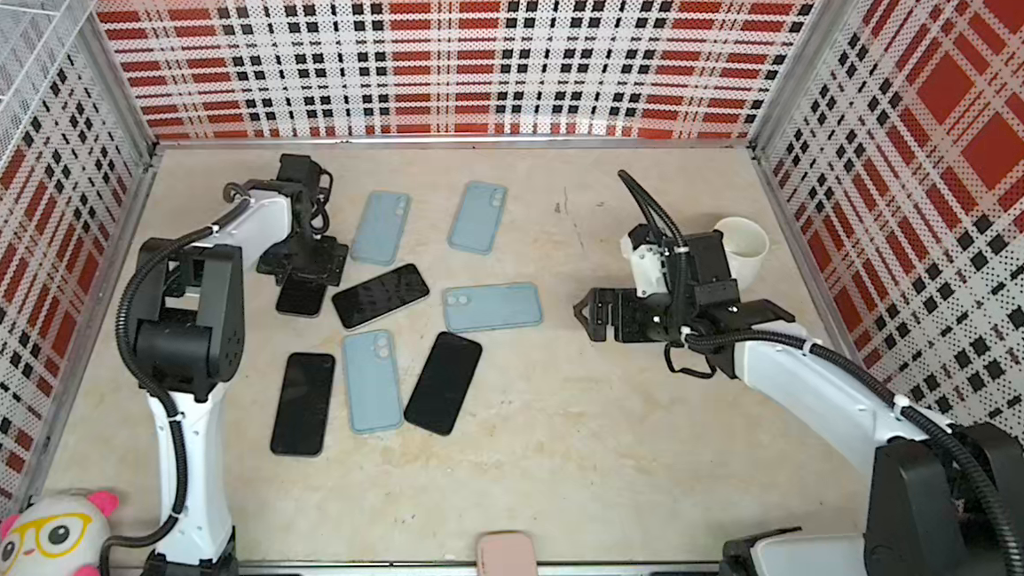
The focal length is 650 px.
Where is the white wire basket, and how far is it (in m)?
(57, 12), 0.807 m
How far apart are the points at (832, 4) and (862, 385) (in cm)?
73.5
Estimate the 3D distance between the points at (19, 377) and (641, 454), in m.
0.854
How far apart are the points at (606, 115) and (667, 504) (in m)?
0.705
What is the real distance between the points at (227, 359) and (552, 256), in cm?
62.1
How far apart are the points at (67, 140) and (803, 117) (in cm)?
124.0
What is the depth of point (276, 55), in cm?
113.7
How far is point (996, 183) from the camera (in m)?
0.757
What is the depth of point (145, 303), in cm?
58.8
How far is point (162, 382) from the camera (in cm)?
61.1
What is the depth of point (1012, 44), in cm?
73.7
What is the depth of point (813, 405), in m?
0.535
